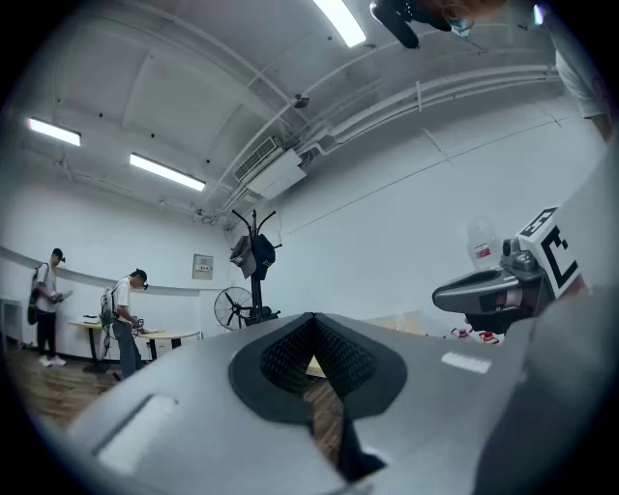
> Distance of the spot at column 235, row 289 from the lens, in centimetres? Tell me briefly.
238cm, roughly.
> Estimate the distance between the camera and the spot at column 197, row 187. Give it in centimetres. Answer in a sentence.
I'd say 177cm.
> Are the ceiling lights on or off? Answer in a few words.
They are on
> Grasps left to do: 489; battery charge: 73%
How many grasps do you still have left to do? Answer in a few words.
489 grasps
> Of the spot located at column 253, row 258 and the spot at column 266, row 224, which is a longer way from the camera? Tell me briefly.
the spot at column 266, row 224
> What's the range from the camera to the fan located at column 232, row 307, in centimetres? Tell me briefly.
Close to 223cm.
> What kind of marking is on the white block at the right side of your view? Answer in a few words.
A black-and-white square marker pattern
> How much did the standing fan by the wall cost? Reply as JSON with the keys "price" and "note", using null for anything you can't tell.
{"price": null, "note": "The fan's price can't be told from the photo."}
